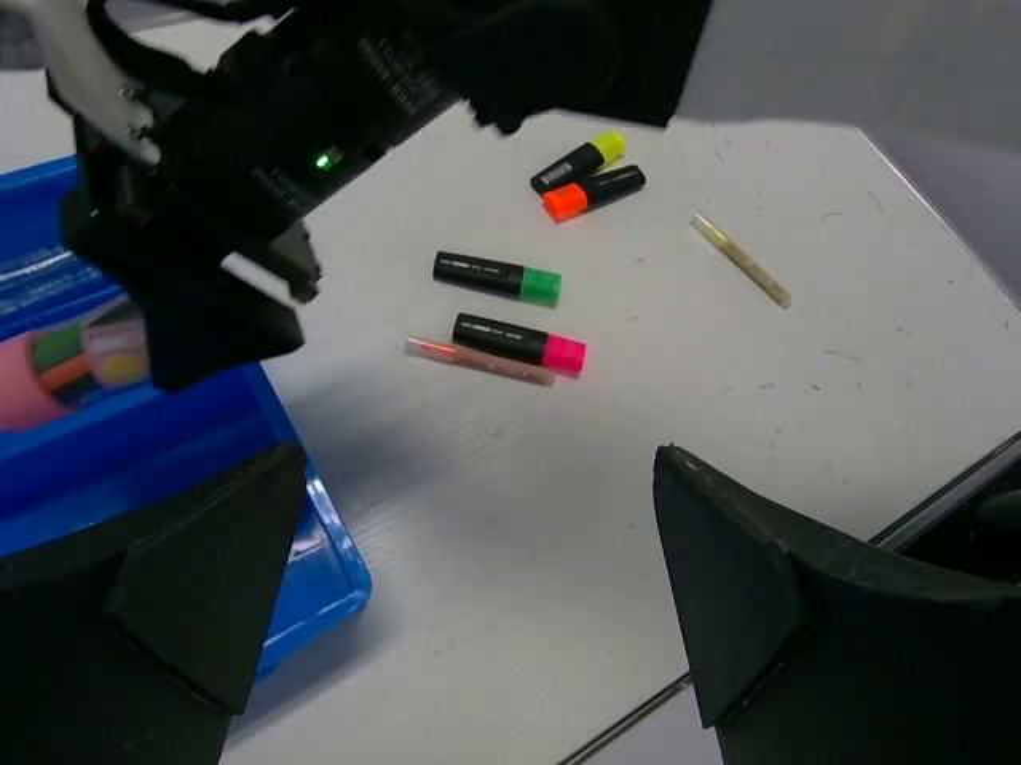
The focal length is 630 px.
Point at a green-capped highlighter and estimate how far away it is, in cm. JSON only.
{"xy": [498, 278], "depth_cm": 50.9}
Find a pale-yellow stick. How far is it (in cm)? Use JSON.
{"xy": [742, 260], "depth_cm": 57.2}
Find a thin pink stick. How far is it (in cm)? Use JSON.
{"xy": [477, 359], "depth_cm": 48.5}
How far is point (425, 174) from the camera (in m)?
0.555
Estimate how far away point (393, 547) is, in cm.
42.5
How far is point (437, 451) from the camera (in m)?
0.457
